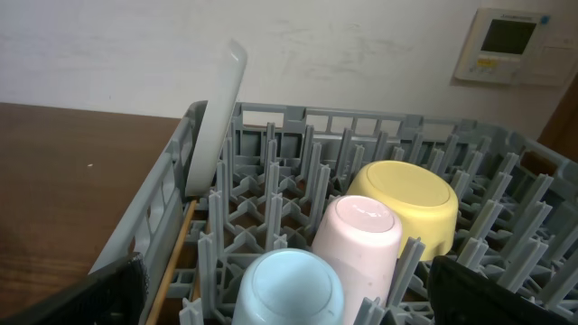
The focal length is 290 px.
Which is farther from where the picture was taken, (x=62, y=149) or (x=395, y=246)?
(x=62, y=149)

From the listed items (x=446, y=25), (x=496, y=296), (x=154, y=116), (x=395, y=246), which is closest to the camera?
(x=496, y=296)

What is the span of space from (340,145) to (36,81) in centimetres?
61.6

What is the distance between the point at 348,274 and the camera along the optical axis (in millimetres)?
208

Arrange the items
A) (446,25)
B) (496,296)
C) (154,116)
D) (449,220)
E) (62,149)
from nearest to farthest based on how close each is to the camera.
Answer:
(496,296) → (449,220) → (62,149) → (446,25) → (154,116)

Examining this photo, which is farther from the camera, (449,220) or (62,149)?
(62,149)

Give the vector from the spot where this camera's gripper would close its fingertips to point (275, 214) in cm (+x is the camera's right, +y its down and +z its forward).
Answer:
(-1.0, 1.2, 16.8)

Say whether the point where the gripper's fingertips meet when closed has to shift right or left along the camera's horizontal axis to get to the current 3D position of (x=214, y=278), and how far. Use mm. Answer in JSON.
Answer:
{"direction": "left", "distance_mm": 57}

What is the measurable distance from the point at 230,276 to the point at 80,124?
48.1 centimetres

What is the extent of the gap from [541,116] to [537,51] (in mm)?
150

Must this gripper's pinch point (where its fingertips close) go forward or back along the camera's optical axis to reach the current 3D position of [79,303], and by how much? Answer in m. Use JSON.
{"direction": "back", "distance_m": 0.030}

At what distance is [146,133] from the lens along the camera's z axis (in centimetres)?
54.9

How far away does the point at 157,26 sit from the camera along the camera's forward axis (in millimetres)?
539

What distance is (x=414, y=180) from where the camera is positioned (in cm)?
29.8

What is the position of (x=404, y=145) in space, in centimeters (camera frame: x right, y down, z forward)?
(18.2, -2.4, 45.2)

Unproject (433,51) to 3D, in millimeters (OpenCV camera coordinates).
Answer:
(287, -216, 567)

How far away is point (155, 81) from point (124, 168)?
0.227 metres

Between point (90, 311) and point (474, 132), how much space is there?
54.8 cm

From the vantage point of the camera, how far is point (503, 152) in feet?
1.510

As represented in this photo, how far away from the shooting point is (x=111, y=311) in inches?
3.07

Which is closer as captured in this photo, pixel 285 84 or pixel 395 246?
pixel 395 246

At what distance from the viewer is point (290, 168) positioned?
0.452 metres

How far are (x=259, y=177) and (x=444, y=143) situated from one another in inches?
11.62

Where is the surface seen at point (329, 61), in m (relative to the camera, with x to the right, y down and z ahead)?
(0.084, -0.195, 0.573)

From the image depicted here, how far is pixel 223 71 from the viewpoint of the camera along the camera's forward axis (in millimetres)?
270

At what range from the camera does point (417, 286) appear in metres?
0.283

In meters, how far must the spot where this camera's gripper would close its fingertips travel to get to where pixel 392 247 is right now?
0.135
